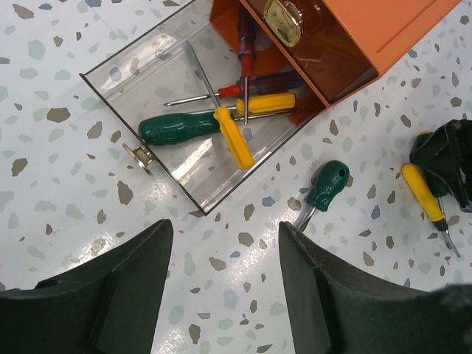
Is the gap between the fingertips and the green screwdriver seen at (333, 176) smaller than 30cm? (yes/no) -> yes
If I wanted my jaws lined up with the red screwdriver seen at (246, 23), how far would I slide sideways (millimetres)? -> With respect to the gripper tips, the lateral displacement of the red screwdriver seen at (246, 23) is 17mm right.
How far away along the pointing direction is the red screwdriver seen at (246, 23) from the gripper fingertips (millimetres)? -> The axial distance from the jaws to the red screwdriver seen at (246, 23) is 260mm.
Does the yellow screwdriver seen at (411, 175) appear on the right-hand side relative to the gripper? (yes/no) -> yes
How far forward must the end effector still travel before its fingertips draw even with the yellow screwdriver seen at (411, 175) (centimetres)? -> The forward offset of the yellow screwdriver seen at (411, 175) from the gripper's fingertips along the tool axis is 17.1cm.
